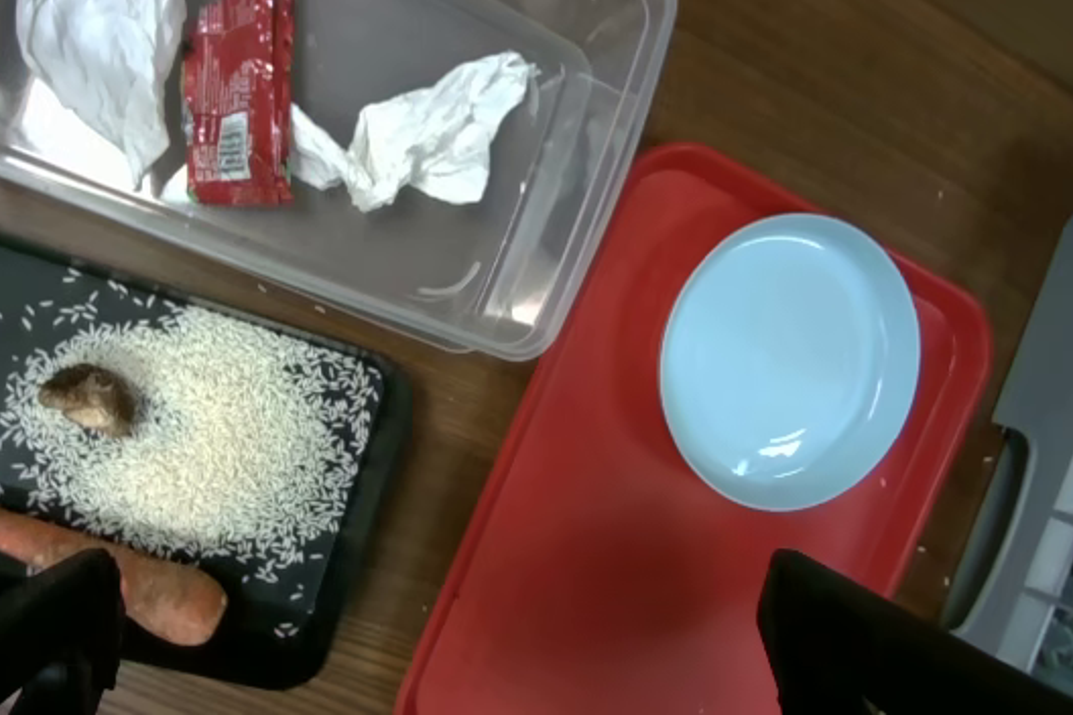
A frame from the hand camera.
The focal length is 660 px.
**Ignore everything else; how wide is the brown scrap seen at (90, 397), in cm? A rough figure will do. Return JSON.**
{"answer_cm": 3}

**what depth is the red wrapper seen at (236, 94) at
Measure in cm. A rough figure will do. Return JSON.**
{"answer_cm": 33}

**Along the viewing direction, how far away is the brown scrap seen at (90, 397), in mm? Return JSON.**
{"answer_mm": 319}

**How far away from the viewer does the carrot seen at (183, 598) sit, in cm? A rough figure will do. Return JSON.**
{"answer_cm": 33}

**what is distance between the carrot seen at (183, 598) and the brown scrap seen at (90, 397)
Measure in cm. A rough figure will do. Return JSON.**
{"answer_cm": 11}

